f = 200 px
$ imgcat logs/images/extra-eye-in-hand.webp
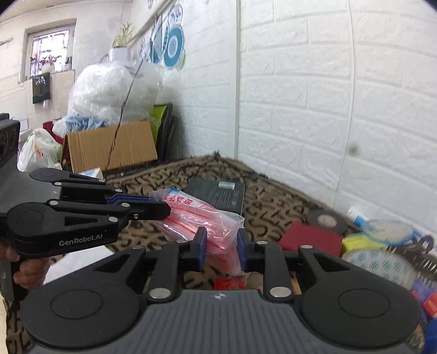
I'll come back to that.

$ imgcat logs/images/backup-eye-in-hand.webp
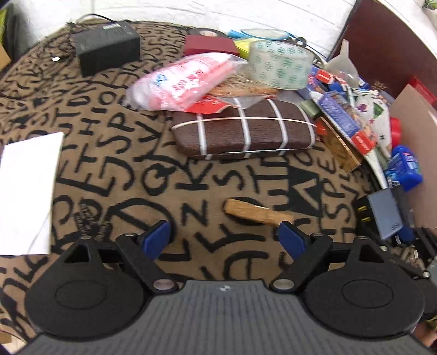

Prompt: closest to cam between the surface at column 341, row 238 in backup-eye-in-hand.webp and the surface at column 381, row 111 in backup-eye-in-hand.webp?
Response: the surface at column 341, row 238 in backup-eye-in-hand.webp

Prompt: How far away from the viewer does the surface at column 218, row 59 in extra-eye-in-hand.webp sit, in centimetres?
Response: approx. 49.3 centimetres

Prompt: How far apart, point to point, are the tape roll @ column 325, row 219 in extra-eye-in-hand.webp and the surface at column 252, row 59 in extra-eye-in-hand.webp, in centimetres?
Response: approx. 38.2 centimetres

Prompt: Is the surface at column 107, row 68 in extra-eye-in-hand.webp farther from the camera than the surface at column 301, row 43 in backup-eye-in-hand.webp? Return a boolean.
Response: true

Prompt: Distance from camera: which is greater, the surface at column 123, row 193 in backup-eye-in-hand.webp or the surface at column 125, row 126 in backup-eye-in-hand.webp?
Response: the surface at column 125, row 126 in backup-eye-in-hand.webp

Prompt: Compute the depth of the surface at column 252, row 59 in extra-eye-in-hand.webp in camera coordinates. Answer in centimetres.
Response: approx. 40.6 centimetres

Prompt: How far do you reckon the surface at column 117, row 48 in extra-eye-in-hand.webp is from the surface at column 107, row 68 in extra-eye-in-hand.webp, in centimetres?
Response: approx. 68.1 centimetres

